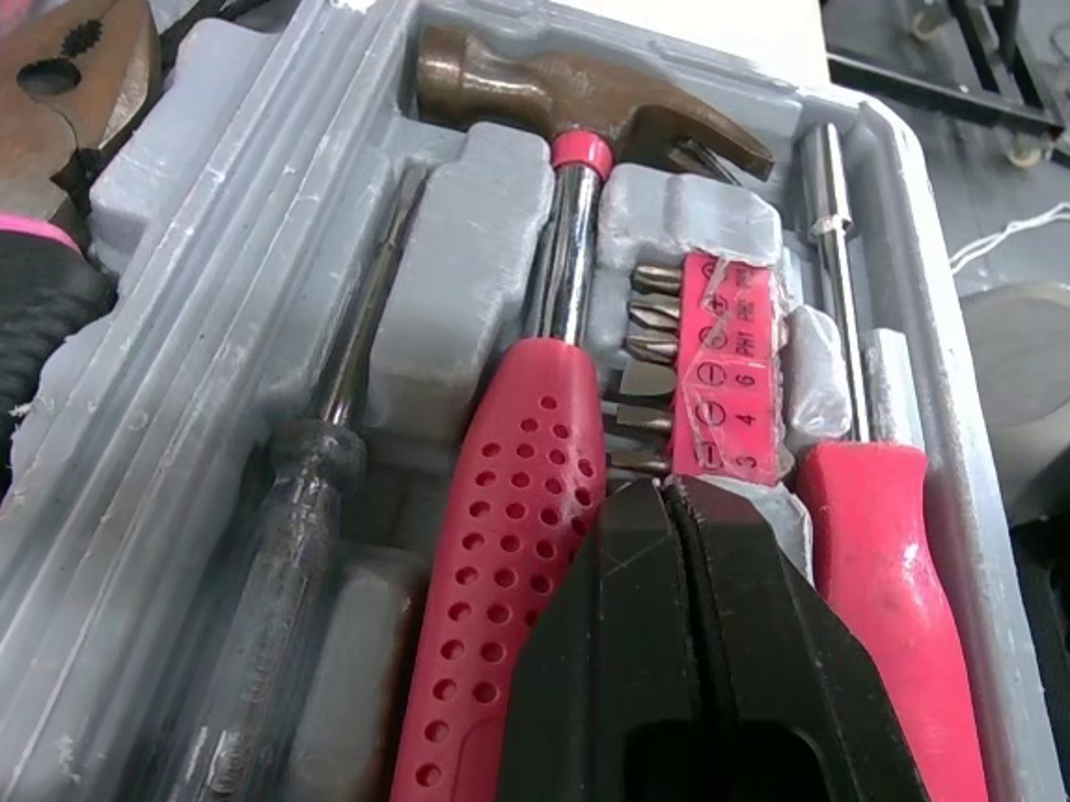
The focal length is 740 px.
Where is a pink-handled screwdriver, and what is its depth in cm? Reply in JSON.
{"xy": [895, 560], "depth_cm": 10.4}
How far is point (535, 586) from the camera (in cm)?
9.2
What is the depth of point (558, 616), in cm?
7.1
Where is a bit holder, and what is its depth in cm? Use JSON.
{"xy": [718, 366], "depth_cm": 12.0}
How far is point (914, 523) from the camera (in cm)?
10.9
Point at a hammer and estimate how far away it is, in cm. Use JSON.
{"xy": [558, 84], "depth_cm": 14.6}
